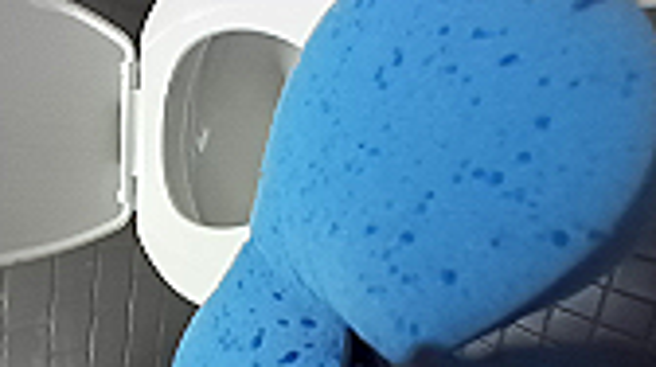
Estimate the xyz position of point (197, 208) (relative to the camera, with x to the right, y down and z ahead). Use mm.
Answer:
(-170, 31, 477)

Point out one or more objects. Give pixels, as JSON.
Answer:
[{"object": "sponge", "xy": [439, 177]}]

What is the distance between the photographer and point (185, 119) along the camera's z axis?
47.6 centimetres

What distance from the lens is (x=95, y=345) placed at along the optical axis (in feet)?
2.65

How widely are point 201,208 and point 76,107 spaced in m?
0.22

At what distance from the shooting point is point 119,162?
0.50 meters

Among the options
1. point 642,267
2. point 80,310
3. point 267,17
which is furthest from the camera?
point 80,310

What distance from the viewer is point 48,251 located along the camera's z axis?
453mm

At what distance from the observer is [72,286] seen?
74.9 cm

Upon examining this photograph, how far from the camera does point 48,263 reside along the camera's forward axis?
0.71 metres

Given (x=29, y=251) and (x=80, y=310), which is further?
(x=80, y=310)

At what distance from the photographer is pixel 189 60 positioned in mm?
440

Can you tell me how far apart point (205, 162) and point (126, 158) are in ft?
0.36

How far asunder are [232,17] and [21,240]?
0.40 m

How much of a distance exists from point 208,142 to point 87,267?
1.652 ft

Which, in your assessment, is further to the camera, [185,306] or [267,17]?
[185,306]

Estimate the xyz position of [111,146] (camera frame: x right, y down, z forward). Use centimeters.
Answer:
(-30.1, -5.8, 49.3)

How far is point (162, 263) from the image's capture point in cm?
44.1
